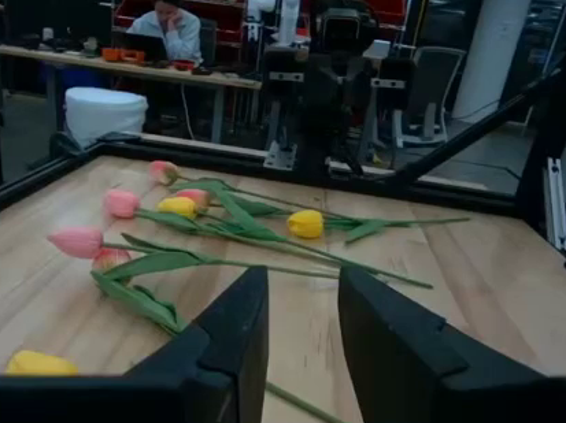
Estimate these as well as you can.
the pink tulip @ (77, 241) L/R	left
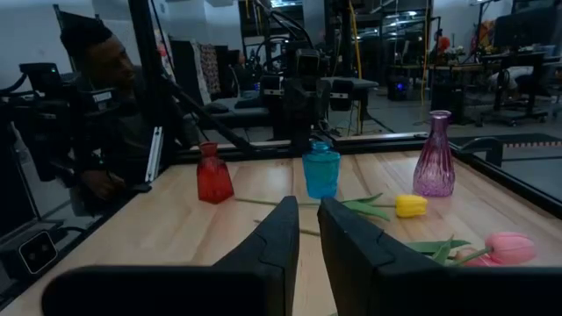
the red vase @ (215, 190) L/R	left
